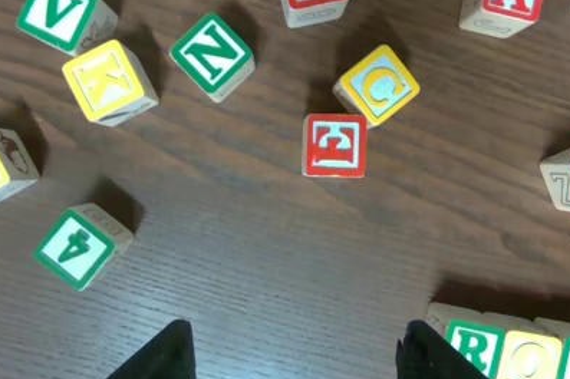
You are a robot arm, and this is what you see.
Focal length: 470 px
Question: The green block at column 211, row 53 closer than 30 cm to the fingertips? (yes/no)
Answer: yes

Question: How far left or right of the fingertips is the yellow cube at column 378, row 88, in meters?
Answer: 0.041 m right

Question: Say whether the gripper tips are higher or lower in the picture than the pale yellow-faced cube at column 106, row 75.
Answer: lower

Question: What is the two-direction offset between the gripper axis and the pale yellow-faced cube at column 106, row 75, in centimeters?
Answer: 8.8 cm left; 2.1 cm up

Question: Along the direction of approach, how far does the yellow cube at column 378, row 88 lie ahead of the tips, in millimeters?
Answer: 153 mm

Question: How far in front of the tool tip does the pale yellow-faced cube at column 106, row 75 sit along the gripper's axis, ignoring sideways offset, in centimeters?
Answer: 14.9 cm

